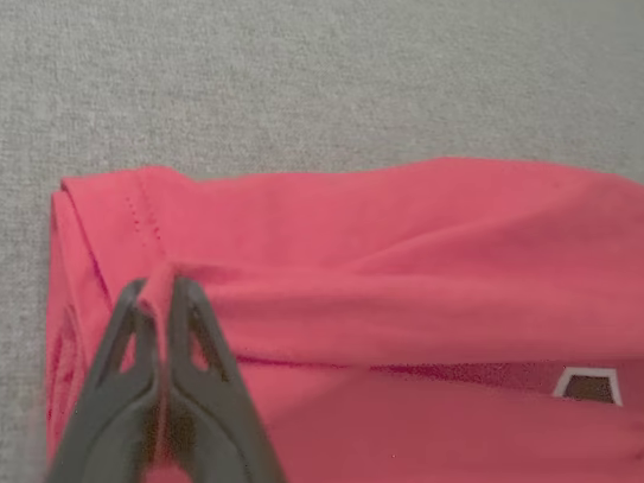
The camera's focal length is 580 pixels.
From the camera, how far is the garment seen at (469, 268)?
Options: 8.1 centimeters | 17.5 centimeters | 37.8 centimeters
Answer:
17.5 centimeters
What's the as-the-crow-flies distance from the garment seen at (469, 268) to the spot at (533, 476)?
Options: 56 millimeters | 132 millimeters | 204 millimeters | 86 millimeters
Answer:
56 millimeters
